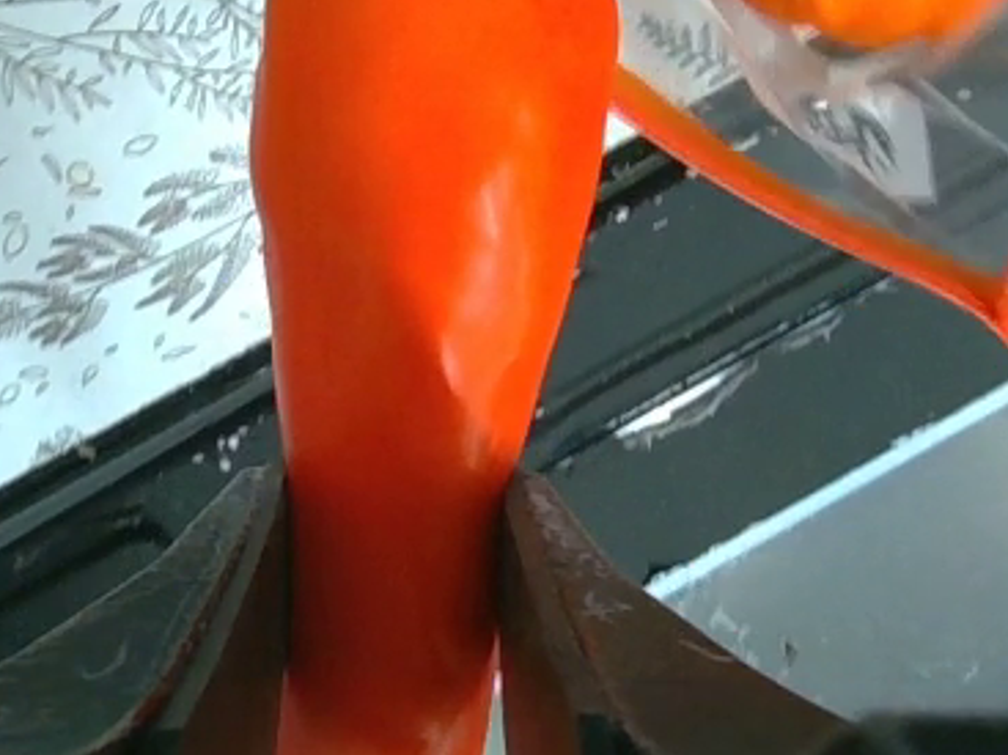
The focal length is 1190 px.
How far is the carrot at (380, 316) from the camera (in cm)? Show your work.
Real size ~ 3.0 cm
Edge pixels: (272, 305), (553, 335)
Size in pixels = sqrt((553 - 272)**2 + (335 - 305)**2) = 283 px
Depth = focal length * real size / size in pixels = 1190 * 3.0 / 283 = 12.6 cm
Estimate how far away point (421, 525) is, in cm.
12.6
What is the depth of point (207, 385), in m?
0.320
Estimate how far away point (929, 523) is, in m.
0.393
